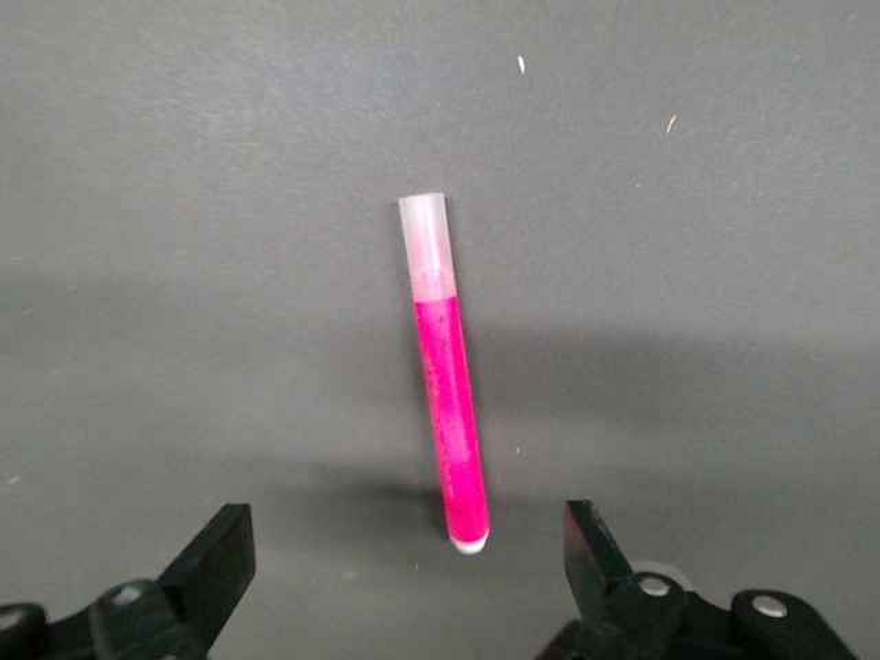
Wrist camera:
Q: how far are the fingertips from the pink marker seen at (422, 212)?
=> 105 millimetres.
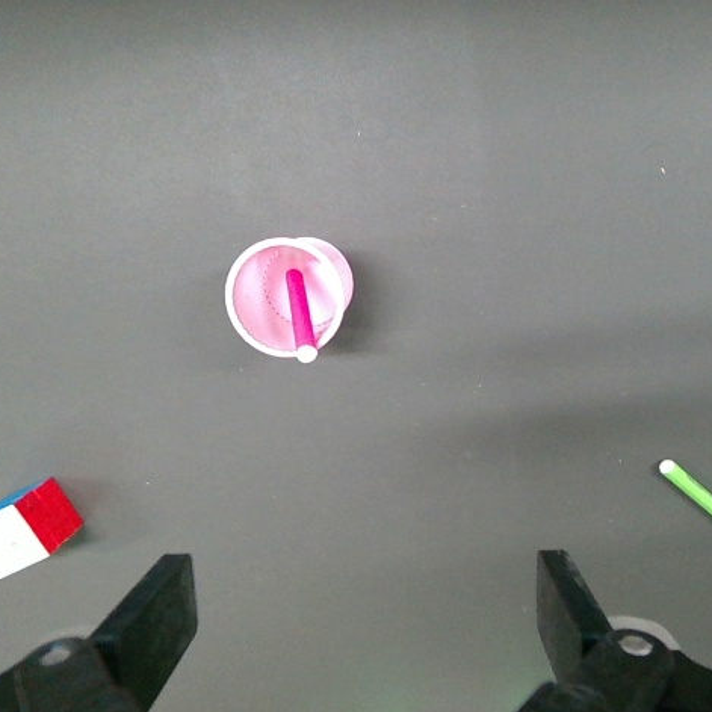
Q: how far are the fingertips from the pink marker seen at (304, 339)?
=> 290 millimetres.
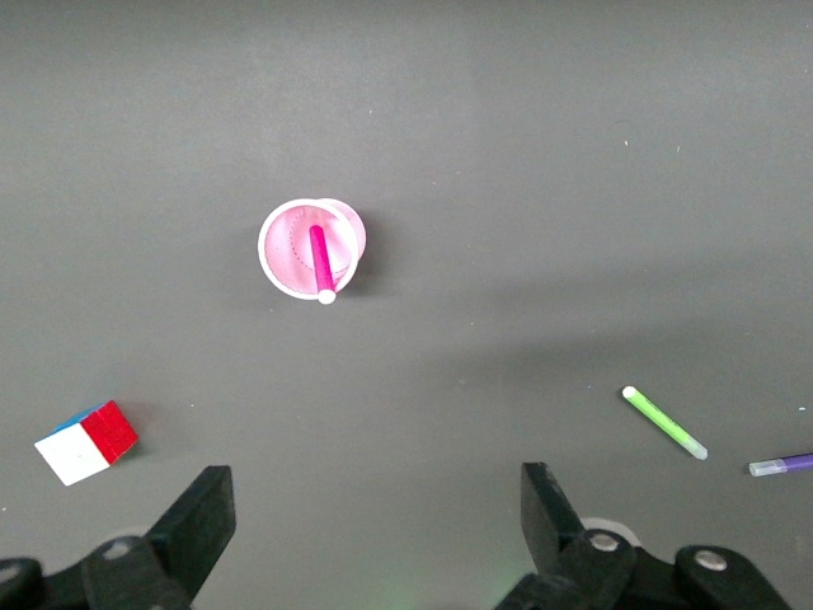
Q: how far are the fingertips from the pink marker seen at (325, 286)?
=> 289 millimetres.
